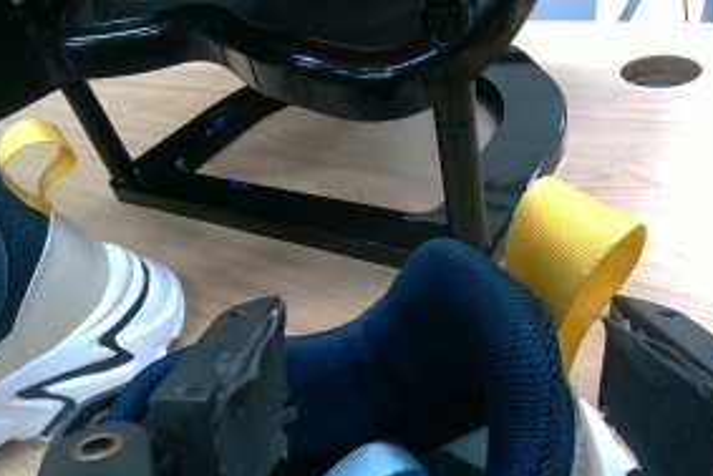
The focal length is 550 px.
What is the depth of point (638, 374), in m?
0.087
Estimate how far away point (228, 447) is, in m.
0.071
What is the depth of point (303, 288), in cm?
26.8
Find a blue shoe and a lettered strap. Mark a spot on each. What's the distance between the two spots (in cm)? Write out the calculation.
Blue shoe: pixel (21, 313), depth ≈ 19.6 cm
Lettered strap: pixel (28, 132), depth ≈ 19.6 cm
Difference across the image ≈ 6.6 cm
Depth difference = 19.6 - 19.6 = 0.0 cm
Total distance = sqrt(difference across the image^2 + depth difference^2) = sqrt(6.6^2 + 0.0^2) = 6.6 cm
